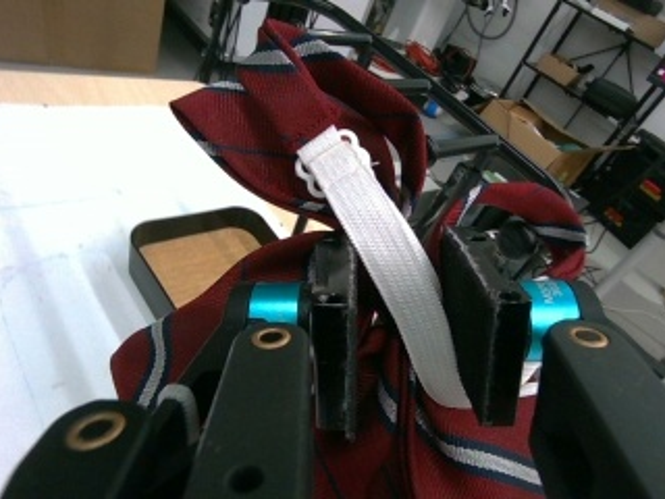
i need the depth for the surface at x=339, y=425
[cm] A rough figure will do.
9 centimeters
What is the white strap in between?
The white strap is between the two black jaws of the gripper.
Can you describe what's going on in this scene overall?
A black gripper with teal accents is around a bunched-up, dark red striped piece of fabric that has a white strap on it. Beside it is a pale work surface with a dark-rimmed tray. The background is a cluttered room with shelves, cardboard boxes and assorted equipment.
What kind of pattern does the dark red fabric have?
Navy and grey stripes
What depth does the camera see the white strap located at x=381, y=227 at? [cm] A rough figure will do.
9 centimeters
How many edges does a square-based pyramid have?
Eight edges
